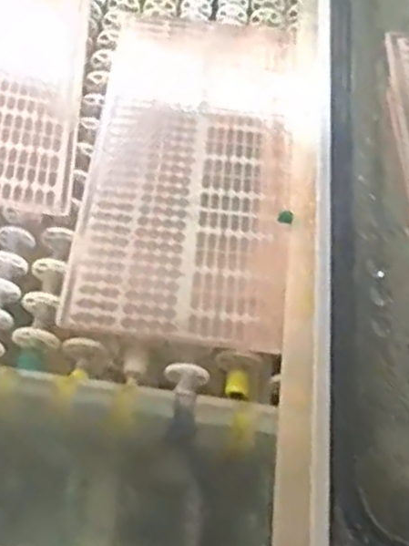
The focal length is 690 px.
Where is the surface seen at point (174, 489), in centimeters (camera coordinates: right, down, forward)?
(-2.3, 15.9, 53.8)

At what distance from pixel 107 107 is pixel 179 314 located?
0.246 m

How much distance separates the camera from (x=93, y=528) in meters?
0.519

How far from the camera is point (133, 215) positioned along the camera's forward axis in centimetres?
65.6

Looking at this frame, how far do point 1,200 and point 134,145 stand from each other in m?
0.145

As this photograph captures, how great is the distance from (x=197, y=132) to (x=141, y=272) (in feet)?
0.556

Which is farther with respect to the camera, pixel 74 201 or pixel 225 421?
pixel 74 201

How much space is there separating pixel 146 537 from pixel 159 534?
10 millimetres

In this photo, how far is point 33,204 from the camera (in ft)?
2.114

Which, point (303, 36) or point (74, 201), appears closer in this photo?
point (74, 201)

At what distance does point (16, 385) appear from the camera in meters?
0.518

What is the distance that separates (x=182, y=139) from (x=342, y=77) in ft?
0.686

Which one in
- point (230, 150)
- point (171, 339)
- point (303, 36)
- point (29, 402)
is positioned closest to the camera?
point (29, 402)

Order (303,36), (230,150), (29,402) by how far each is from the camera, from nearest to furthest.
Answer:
(29,402) → (230,150) → (303,36)

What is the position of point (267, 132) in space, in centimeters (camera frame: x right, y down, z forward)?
(6.7, -15.1, 73.3)

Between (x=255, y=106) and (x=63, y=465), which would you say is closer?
(x=63, y=465)

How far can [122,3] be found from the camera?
2.641 ft

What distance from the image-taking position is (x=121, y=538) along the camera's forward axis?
20.33 inches

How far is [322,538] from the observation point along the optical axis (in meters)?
0.375

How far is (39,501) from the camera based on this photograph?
530 millimetres

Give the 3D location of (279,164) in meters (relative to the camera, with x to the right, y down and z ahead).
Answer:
(0.077, -0.113, 0.712)

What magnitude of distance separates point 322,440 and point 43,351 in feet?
0.959

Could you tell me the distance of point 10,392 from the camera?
520 millimetres
